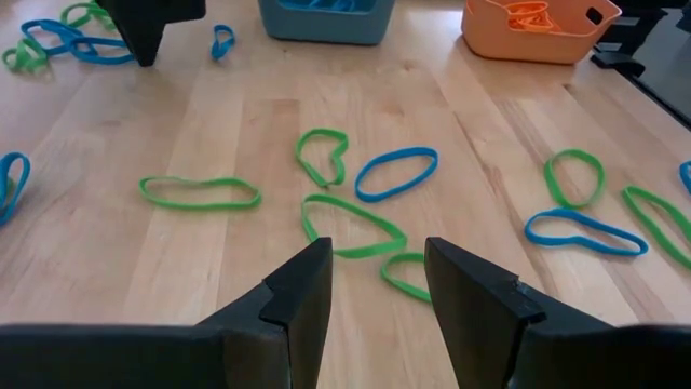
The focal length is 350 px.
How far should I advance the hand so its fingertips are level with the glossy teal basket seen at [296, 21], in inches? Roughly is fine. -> around 12 in
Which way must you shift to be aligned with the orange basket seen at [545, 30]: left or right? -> right
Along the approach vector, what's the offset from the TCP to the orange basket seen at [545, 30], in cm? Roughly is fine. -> around 31 cm
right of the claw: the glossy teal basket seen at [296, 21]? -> no
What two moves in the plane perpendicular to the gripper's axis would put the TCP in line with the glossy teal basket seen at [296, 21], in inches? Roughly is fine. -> 3 in to the left; 4 in up
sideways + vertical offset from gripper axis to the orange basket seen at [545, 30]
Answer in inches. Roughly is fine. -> 8 in to the right; 4 in up
